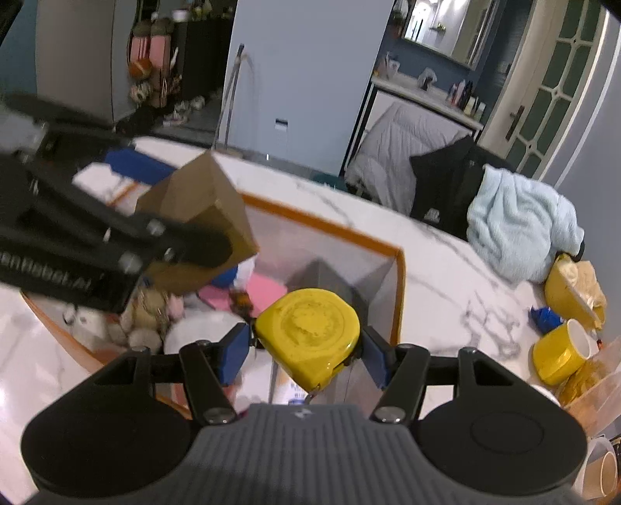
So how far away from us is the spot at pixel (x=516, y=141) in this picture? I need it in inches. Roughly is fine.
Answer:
50 inches
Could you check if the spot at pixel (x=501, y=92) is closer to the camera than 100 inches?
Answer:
Yes
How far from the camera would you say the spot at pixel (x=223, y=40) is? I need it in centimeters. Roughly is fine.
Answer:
250 centimeters
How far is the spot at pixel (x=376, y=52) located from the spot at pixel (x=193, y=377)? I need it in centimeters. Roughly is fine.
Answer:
182 centimeters
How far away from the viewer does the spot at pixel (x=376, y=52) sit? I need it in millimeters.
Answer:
1324 millimeters
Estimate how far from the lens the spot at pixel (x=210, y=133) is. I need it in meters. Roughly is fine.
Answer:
2.21 meters
